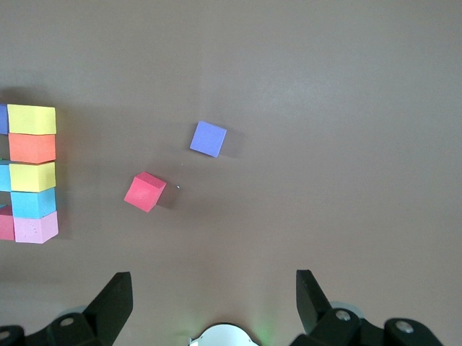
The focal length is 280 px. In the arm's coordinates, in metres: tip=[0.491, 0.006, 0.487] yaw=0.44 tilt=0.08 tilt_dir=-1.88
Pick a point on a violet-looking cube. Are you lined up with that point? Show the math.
Violet-looking cube: pixel (209, 135)
Going straight down, the gripper lands at: (236, 163)
Gap right in the image ≈ -0.054 m
Gap up in the image ≈ 0.069 m
Image right, in the arm's axes = (cos(yaw), sin(yaw)) = (cos(0.44), sin(0.44)) = (0.905, 0.426)
Image up, in the arm's axes = (-sin(yaw), cos(yaw)) = (-0.426, 0.905)
Move = gap right × image right + gap up × image up = -0.054 × (0.905, 0.426) + 0.069 × (-0.426, 0.905) = (-0.078, 0.039) m
Target = tip + move = (0.491, 0.006) + (-0.078, 0.039) = (0.413, 0.045) m
Distance to move = √((-0.078)² + 0.039²) = 0.087 m
Lined up (within 0.02 m)? 0.087 ≥ 0.02, so no
